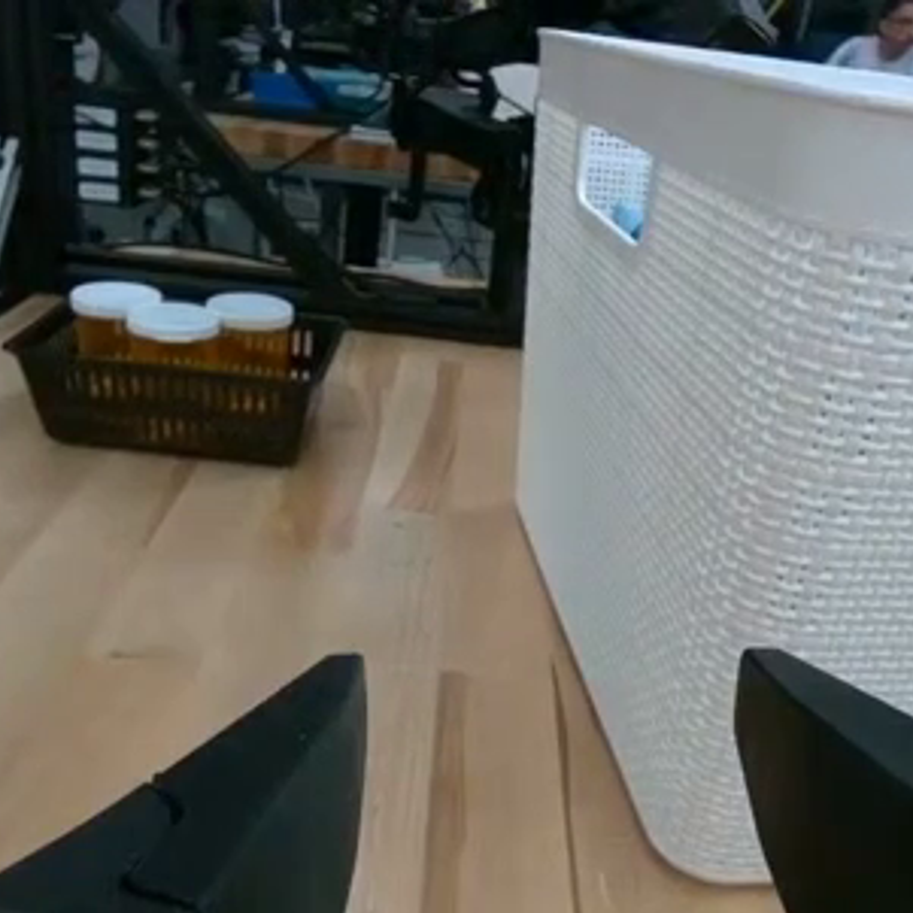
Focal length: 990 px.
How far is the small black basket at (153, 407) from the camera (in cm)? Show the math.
Actual size ~ 14.1 cm
Edges: (27, 381), (315, 391)
Size in the image = sqrt((315 - 27)**2 + (391 - 381)**2) = 288 px
Distance from the camera = focal length * actual size / size in the image = 990 * 14.1 / 288 = 48.5 cm
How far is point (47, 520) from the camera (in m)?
0.442
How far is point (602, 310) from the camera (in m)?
0.319
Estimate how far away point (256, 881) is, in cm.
6.7
